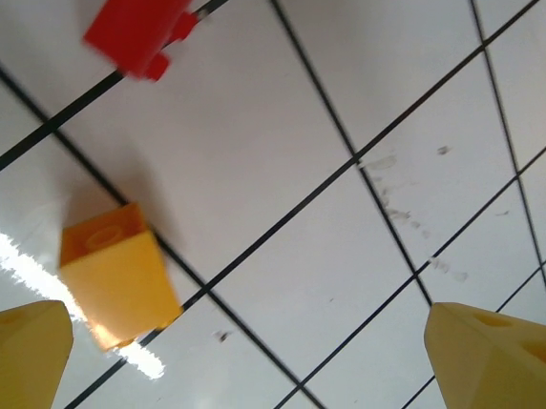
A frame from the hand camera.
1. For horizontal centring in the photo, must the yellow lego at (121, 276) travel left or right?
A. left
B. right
B
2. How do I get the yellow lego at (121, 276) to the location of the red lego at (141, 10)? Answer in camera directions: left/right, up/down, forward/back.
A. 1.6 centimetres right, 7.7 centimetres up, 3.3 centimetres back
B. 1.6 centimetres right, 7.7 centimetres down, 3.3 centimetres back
A
